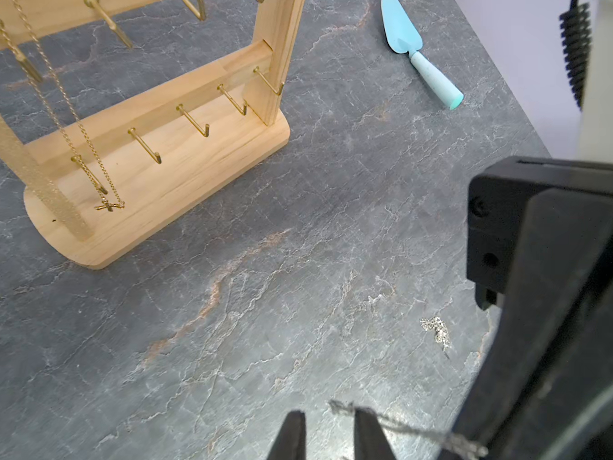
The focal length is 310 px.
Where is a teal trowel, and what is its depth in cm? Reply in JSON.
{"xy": [404, 38], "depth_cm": 48.8}
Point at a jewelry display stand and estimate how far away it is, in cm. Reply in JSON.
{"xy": [170, 160], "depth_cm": 30.1}
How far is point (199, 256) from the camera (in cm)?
29.6
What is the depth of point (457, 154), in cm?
46.5
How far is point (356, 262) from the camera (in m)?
0.350
